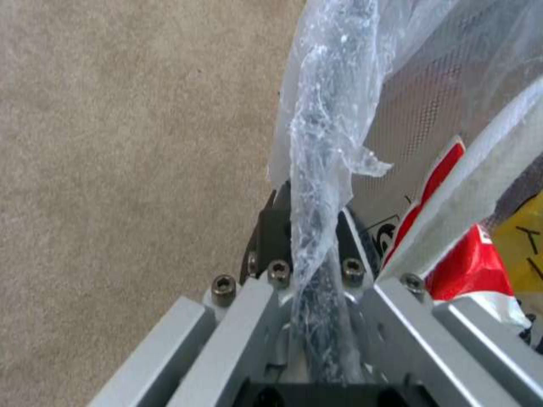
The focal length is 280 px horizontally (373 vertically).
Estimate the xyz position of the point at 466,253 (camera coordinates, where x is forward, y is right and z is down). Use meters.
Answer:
(0.200, 0.144, 0.026)

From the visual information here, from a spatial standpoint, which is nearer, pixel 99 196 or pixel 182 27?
pixel 99 196

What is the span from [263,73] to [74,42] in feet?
1.023

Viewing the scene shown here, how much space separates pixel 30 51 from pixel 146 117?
0.622ft

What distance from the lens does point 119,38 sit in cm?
46.5

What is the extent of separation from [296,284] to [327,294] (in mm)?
11

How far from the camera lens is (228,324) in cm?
7.7

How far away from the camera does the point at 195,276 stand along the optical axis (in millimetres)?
363

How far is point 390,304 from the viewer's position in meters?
0.083

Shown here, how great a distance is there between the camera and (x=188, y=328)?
78 mm

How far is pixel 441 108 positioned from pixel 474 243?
0.078 metres

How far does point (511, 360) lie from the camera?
0.067 m

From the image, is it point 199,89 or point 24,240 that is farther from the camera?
point 199,89

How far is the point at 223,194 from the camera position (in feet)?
1.350

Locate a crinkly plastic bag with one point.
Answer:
[322, 141]

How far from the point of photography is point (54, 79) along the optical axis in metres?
0.411

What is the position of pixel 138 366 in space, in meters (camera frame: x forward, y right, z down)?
(0.068, -0.032, 0.030)

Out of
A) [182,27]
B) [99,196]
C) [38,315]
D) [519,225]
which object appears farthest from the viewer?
[182,27]
